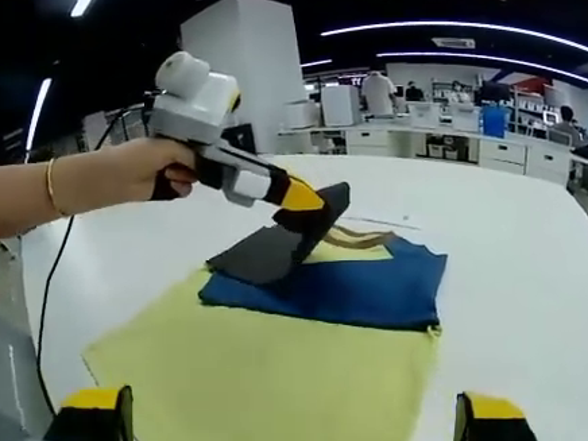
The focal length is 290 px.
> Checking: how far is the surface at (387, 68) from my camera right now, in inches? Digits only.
221.3
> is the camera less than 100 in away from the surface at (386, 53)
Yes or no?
No
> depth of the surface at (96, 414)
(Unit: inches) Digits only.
2.4
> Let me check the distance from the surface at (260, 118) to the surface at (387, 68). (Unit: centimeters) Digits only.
442.5
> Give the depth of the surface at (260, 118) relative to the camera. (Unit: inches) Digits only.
113.7
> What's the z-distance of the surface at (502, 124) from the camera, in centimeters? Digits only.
174.4
